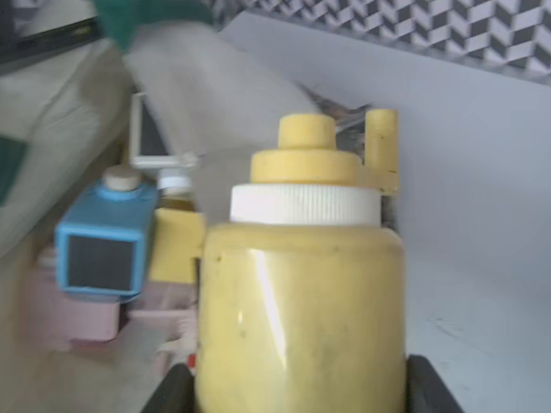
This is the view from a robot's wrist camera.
width of the blue sharpener at (104, 227) (cm)? 6.2 cm
How far off is the blue sharpener at (104, 227) from whoever took this picture (cm)? 26.4 cm
